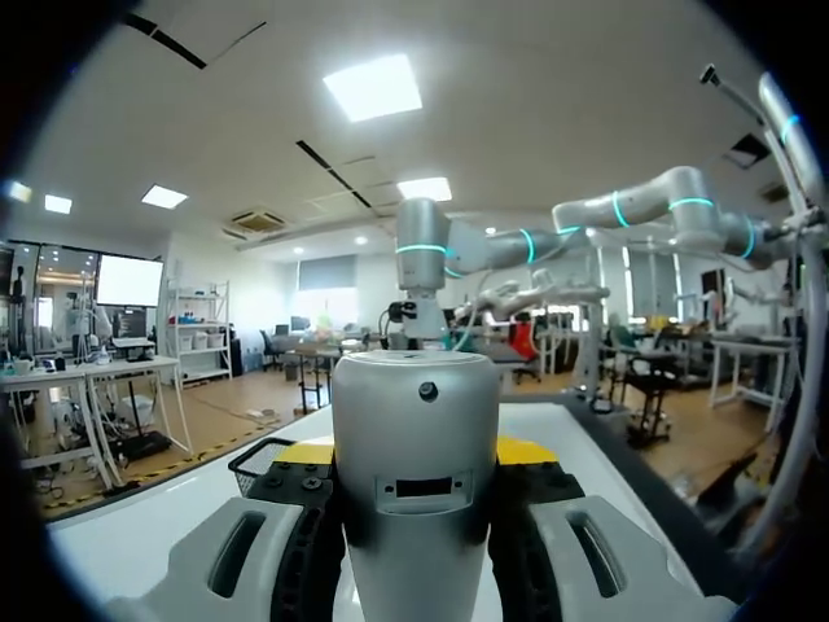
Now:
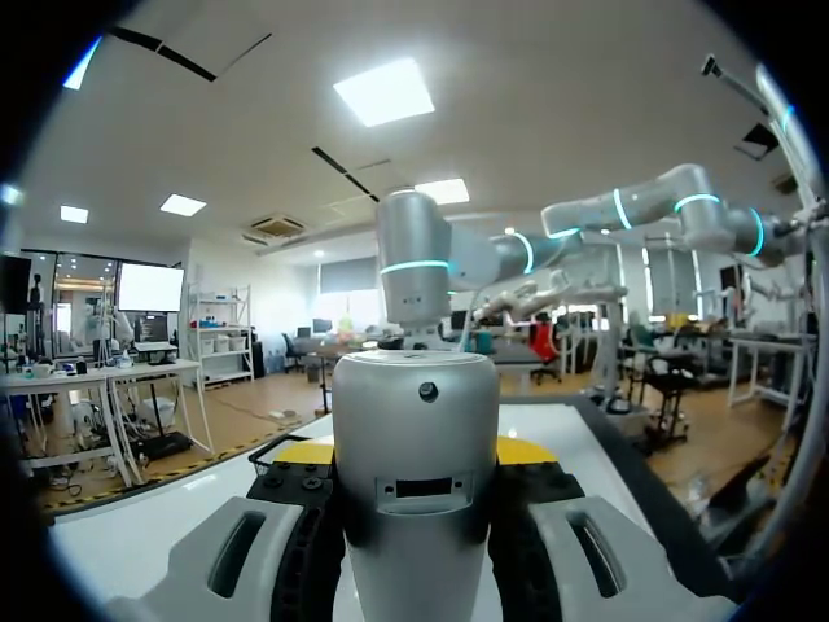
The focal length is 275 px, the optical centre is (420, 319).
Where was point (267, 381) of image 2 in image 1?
[245, 379]
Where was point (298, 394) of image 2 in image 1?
[276, 392]
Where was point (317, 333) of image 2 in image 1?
[296, 331]
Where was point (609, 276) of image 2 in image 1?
[591, 277]
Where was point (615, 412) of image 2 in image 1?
[598, 412]
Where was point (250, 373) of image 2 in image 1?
[228, 371]
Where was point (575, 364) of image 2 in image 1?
[555, 364]
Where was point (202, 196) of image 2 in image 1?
[184, 188]
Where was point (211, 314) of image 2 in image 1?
[190, 310]
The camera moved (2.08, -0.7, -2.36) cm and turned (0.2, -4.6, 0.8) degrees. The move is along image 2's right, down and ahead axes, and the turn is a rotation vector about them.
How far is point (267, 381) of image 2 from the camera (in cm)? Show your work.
In image 1: (245, 379)
Lens distortion: too large to triangulate
Estimated depth ≈ 424.1 cm
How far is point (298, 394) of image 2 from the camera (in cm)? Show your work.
In image 1: (276, 392)
Lens distortion: too large to triangulate
Estimated depth ≈ 358.4 cm
